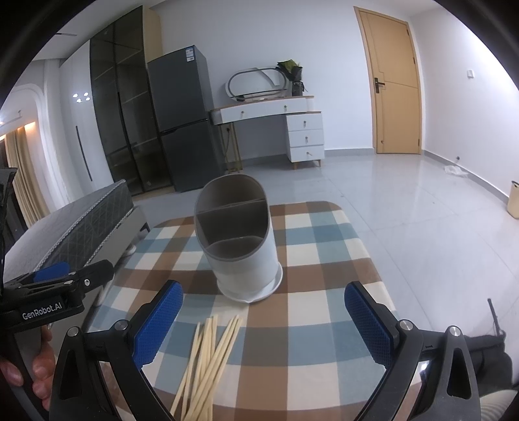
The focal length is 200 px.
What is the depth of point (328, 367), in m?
0.200
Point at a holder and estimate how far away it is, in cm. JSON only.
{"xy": [240, 240], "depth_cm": 27.2}
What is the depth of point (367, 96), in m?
1.850
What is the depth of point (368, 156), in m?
2.173
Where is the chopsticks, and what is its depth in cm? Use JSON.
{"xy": [208, 353], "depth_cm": 23.4}
